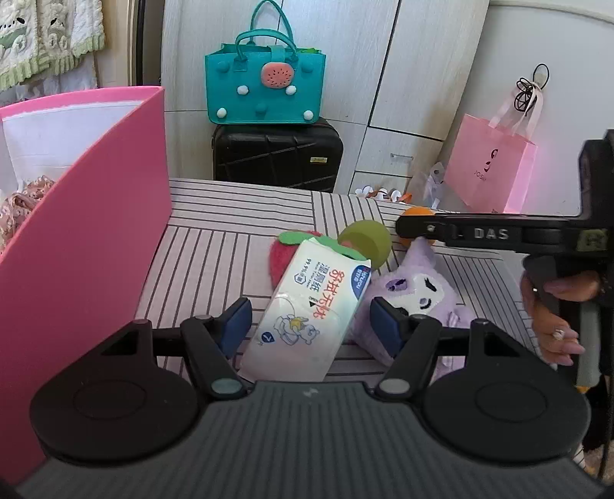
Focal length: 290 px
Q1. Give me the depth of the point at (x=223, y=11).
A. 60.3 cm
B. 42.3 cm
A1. A.

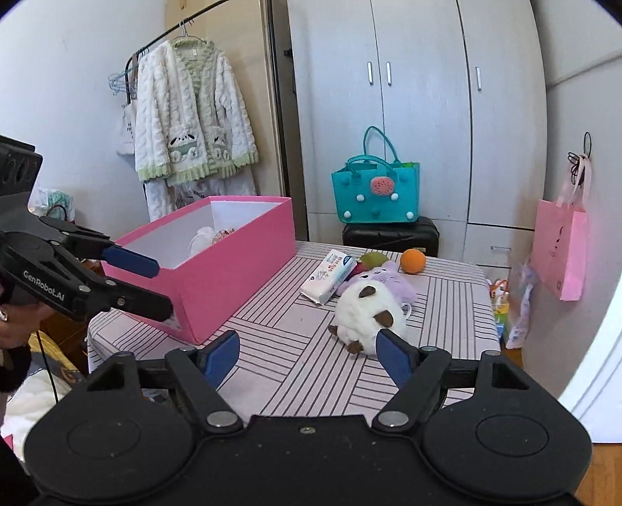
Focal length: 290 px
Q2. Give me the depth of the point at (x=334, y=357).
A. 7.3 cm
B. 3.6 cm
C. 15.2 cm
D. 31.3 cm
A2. D.

